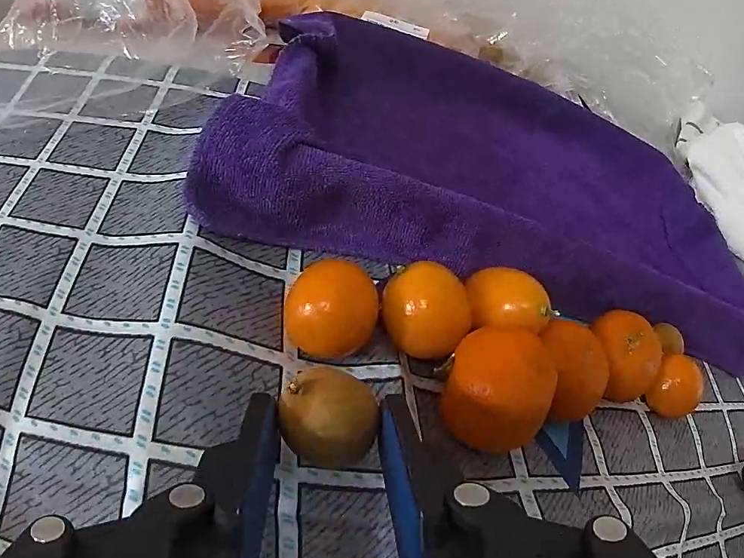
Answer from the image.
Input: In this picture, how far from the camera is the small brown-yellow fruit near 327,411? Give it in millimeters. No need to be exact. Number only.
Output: 108
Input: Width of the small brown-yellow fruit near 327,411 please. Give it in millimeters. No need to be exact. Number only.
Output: 25
